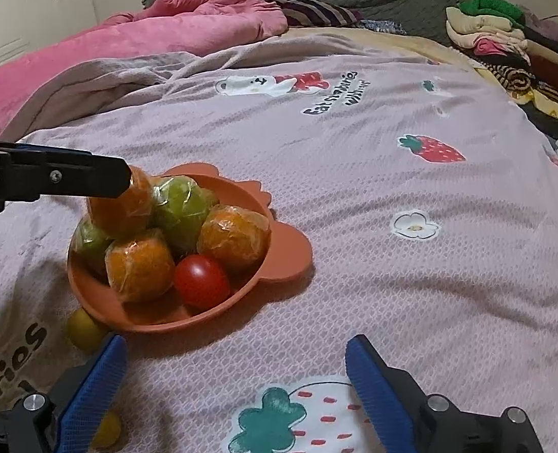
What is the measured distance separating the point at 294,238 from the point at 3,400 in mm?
204

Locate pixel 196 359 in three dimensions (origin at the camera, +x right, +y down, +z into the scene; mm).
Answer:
(-39, 64, 136)

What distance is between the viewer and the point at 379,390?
84 millimetres

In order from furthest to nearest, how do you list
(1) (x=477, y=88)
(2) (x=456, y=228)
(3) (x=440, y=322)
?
(1) (x=477, y=88), (2) (x=456, y=228), (3) (x=440, y=322)

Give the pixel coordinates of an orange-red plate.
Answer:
[163, 323]

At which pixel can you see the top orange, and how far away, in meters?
(122, 206), 0.148 meters

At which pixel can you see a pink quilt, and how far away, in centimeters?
(138, 38), 49.3 centimeters

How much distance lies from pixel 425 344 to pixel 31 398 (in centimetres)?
16.7

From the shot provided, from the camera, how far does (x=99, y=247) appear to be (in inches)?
6.53

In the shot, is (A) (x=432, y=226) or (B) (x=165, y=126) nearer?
(A) (x=432, y=226)

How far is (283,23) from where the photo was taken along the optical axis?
1152 mm

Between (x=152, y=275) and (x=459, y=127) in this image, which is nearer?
(x=152, y=275)

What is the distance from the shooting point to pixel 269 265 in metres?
0.161

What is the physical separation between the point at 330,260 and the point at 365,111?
0.256 metres

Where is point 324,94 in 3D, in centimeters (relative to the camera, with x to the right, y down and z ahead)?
(6.9, -18.6, 41.2)

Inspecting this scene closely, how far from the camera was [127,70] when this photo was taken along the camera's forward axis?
41.6 centimetres

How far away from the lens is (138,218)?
15.5 centimetres

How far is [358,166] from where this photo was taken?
0.841 ft

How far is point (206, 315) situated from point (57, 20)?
286.7 cm

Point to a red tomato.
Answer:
(201, 279)

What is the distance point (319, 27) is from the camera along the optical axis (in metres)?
1.276
